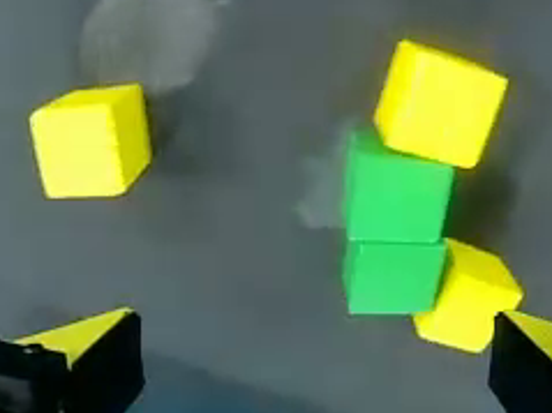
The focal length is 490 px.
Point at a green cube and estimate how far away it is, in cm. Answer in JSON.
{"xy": [398, 192], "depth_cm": 14.5}
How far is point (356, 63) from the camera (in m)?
0.16
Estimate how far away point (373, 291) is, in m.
0.16
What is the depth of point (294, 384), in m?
0.20
